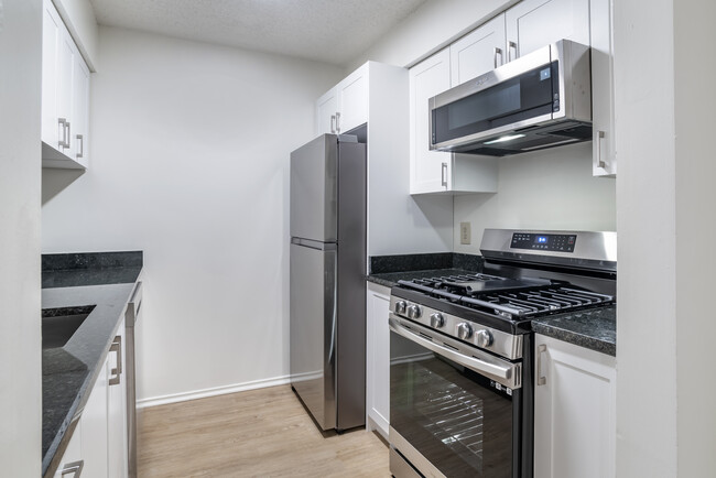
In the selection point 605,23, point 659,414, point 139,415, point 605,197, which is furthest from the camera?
point 139,415

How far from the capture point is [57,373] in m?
0.84

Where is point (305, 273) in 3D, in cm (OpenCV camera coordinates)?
(-34, 22, 263)

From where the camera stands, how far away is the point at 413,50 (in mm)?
2363

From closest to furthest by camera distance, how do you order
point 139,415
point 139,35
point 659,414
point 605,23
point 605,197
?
point 659,414 < point 605,23 < point 605,197 < point 139,415 < point 139,35

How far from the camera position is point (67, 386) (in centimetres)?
77

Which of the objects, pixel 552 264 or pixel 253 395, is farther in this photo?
pixel 253 395

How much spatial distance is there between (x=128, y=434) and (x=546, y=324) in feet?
5.52

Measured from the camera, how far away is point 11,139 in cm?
38

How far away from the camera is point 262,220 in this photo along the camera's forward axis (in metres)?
2.99

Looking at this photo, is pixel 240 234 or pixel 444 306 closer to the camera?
pixel 444 306

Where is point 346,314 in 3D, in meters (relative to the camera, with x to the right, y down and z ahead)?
(-0.07, 0.44, 2.36)

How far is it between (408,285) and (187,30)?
2179mm

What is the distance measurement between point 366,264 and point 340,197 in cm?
43

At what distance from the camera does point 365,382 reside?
2.42 m

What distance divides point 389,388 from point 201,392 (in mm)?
1477

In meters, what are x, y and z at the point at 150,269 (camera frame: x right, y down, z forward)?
(-1.38, 0.20, 2.70)

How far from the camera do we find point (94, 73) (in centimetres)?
254

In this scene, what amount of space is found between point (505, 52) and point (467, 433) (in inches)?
62.5

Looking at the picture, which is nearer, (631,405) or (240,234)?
(631,405)

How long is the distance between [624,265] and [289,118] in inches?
107

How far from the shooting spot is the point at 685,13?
0.67 meters

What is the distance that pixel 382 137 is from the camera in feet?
7.92
